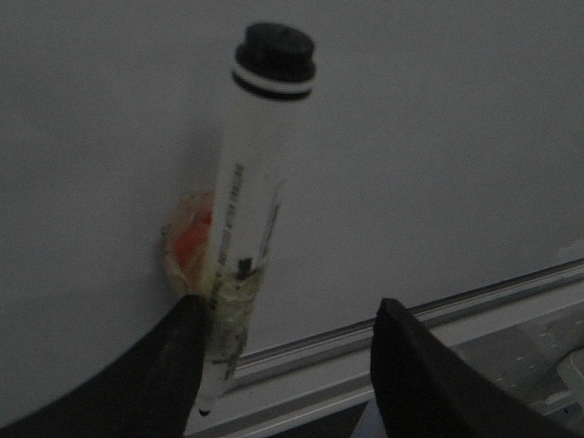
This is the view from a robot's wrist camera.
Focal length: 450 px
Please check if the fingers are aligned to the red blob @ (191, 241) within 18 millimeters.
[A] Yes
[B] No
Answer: [B]
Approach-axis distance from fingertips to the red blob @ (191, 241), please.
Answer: 14 millimeters
